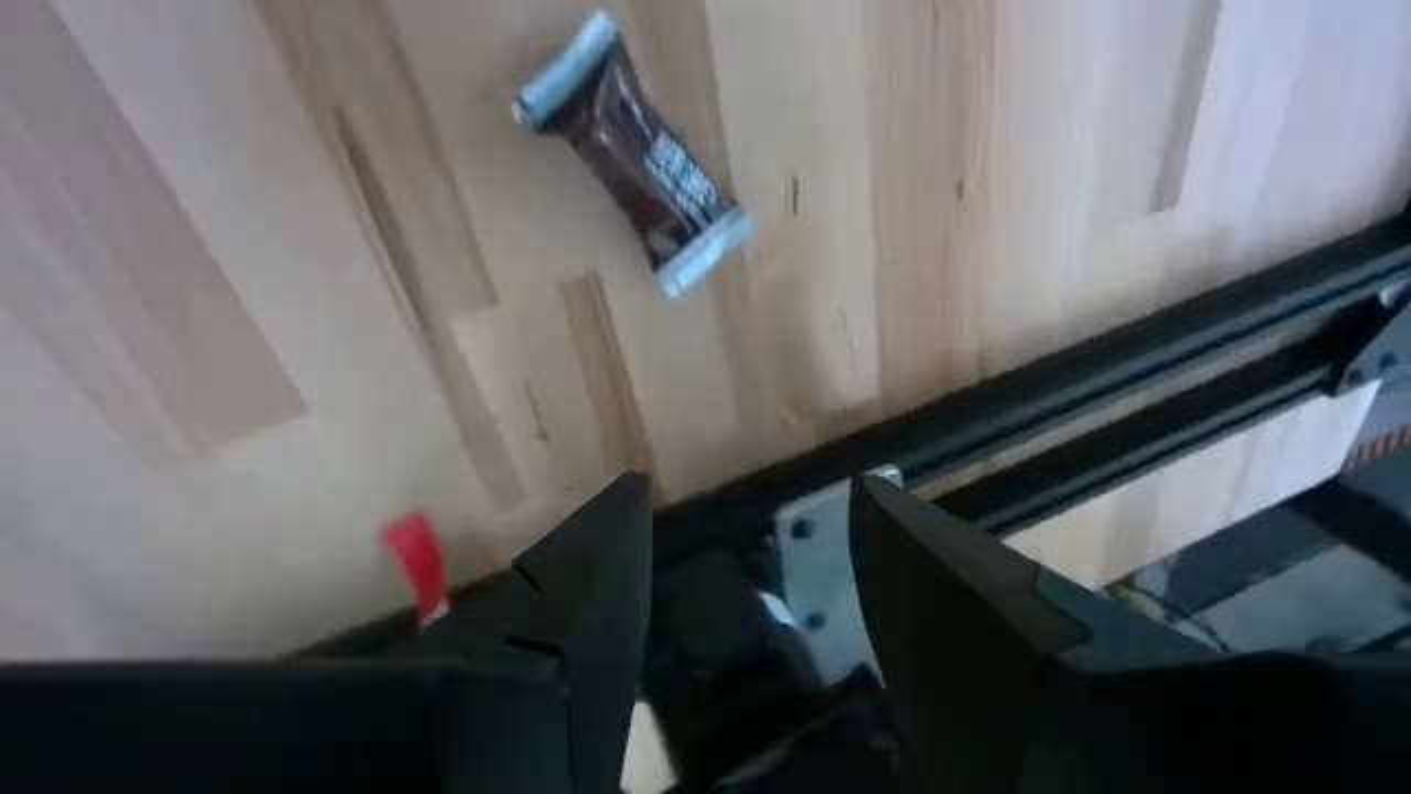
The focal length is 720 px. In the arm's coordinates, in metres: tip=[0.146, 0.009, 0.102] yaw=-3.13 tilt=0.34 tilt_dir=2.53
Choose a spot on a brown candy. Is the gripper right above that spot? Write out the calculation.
Brown candy: pixel (633, 159)
Spot straight below the gripper: (625, 251)
Offset right in the image ≈ 0.001 m
Offset up in the image ≈ 0.029 m
Image right, in the arm's axes = (cos(yaw), sin(yaw)) = (cos(-3.13), sin(-3.13)) = (-1.000, -0.012)
Image up, in the arm's axes = (-sin(yaw), cos(yaw)) = (0.012, -1.000)
Move = offset right × image right + offset up × image up = 0.001 × (-1.000, -0.012) + 0.029 × (0.012, -1.000) = (-0.001, -0.029) m
New position = tip + move = (0.146, 0.009) + (-0.001, -0.029) = (0.145, -0.020) m
Length of the move = √((-0.001)² + (-0.029)²) = 0.029 m
Lined up (within 0.02 m)? 0.029 ≥ 0.02, so no
